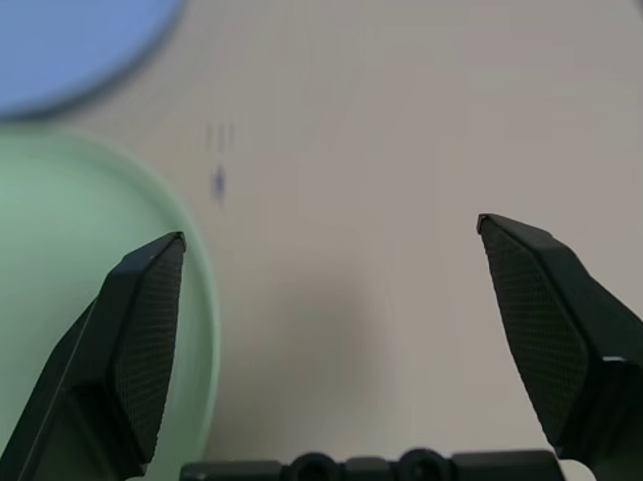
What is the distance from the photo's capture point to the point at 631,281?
213mm

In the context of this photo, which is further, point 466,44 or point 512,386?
point 466,44

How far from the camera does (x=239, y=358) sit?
7.73 inches

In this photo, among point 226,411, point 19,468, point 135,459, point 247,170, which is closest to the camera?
point 19,468

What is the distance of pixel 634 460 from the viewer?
80mm

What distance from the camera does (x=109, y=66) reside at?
232 mm

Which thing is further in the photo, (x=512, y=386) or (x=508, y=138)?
(x=508, y=138)

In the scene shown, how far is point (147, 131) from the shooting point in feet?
0.777

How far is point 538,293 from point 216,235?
0.480ft

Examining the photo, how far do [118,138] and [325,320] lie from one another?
0.128 metres

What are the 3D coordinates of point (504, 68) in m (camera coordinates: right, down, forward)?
(0.091, -0.086, 0.259)

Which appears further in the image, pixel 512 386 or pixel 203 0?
pixel 203 0

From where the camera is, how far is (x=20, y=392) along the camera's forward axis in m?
0.189

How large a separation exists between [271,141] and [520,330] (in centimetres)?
15.7

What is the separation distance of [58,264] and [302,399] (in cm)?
11.4

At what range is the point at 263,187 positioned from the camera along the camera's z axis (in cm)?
22.8

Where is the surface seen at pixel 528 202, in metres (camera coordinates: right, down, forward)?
(0.088, -0.017, 0.227)

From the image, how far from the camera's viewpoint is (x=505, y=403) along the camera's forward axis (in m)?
0.192

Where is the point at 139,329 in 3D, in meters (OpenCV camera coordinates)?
(-0.033, 0.016, 0.093)

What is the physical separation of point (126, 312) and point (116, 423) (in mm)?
18

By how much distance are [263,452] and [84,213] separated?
12.5 cm

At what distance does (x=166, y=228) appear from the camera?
0.713ft

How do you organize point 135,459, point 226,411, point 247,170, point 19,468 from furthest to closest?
point 247,170 → point 226,411 → point 135,459 → point 19,468
